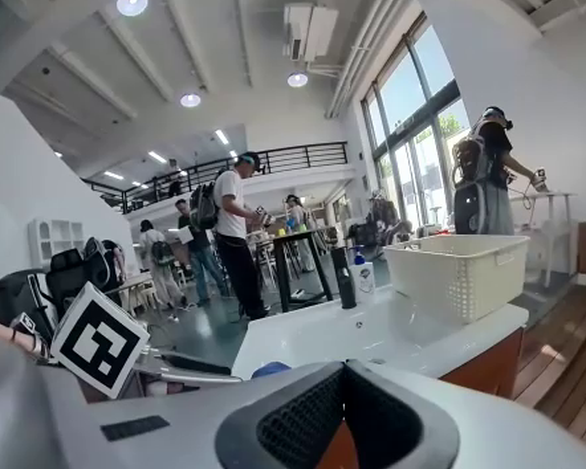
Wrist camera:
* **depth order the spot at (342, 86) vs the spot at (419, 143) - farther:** the spot at (342, 86)
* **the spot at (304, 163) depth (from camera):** 21 feet
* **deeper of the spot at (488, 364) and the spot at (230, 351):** the spot at (230, 351)
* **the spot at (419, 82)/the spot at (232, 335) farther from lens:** the spot at (419, 82)
